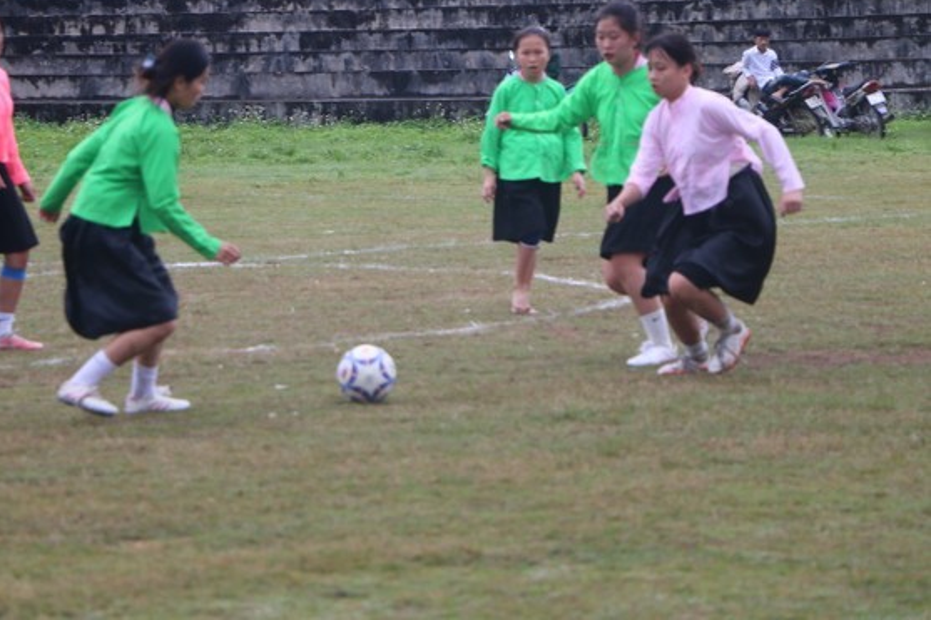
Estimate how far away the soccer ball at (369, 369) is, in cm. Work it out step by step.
Edge pixels: (335, 373), (397, 373)
True size ≈ 23.9 cm
Size in the image = 397 - 335 = 62 px
Focal length ≈ 3980 px
Distance from the camera = focal length * true size / size in the image = 3980 * 23.9 / 62 = 1534.2 cm
